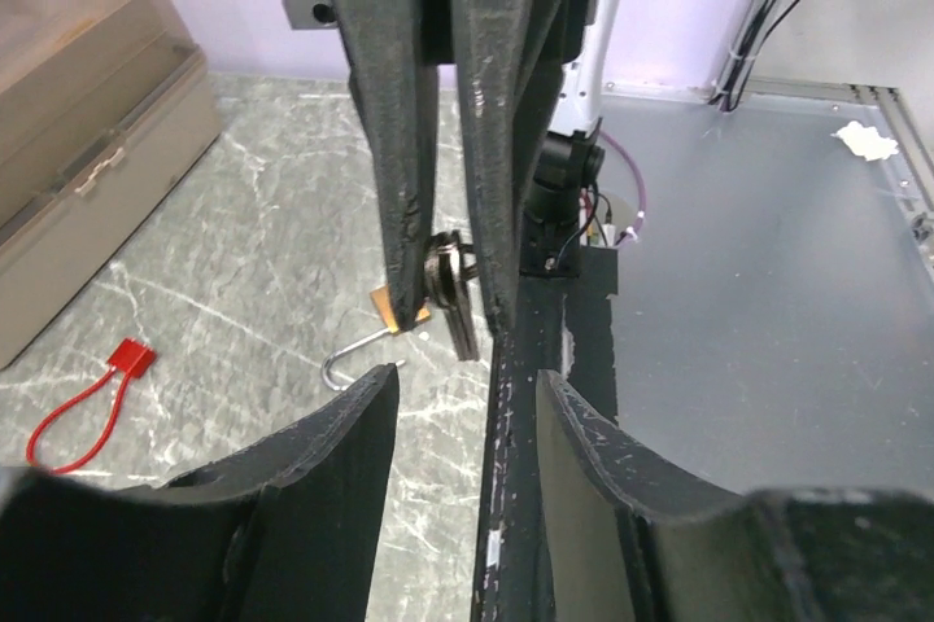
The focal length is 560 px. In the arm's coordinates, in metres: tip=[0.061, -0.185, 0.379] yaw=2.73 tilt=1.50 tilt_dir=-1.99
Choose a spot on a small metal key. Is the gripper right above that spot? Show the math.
Small metal key: at (448, 275)
Spot straight below the gripper: (467, 380)
Error right in the picture ≈ -0.004 m
Error up in the picture ≈ -0.004 m
Picture right, in the arm's axes = (cos(yaw), sin(yaw)) = (cos(2.73), sin(2.73)) = (-0.916, 0.400)
Picture up, in the arm's axes = (-sin(yaw), cos(yaw)) = (-0.400, -0.916)
Move = error right × picture right + error up × picture up = -0.004 × (-0.916, 0.400) + (-0.004) × (-0.400, -0.916) = (0.005, 0.002) m
Target = tip + move = (0.061, -0.185) + (0.005, 0.002) = (0.066, -0.183) m
Distance to move = √(0.005² + 0.002²) = 0.005 m
Lined up (within 0.02 m)? 0.005 < 0.02, so yes
